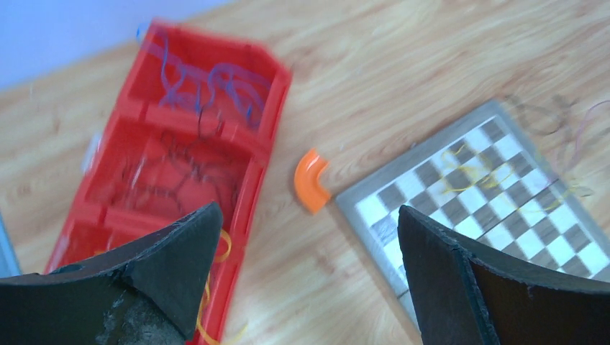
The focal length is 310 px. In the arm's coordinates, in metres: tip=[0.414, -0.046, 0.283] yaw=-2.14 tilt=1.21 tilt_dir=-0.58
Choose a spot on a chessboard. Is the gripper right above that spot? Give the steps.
Chessboard: pixel (475, 177)
Going straight down, the gripper lands at: (300, 252)
Gap right in the image ≈ 0.235 m
Gap up in the image ≈ 0.099 m
Image right, in the arm's axes = (cos(yaw), sin(yaw)) = (cos(-2.14), sin(-2.14)) = (-0.539, -0.842)
Image up, in the arm's axes = (-sin(yaw), cos(yaw)) = (0.842, -0.539)
Move = gap right · image right + gap up · image up = 0.235 · (-0.539, -0.842) + 0.099 · (0.842, -0.539) = (-0.043, -0.251) m
Goal = tip + move = (0.414, -0.046) + (-0.043, -0.251) = (0.371, -0.297) m
Distance to move = √((-0.043)² + (-0.251)²) = 0.255 m
Lined up (within 0.02 m)? 0.255 ≥ 0.02, so no
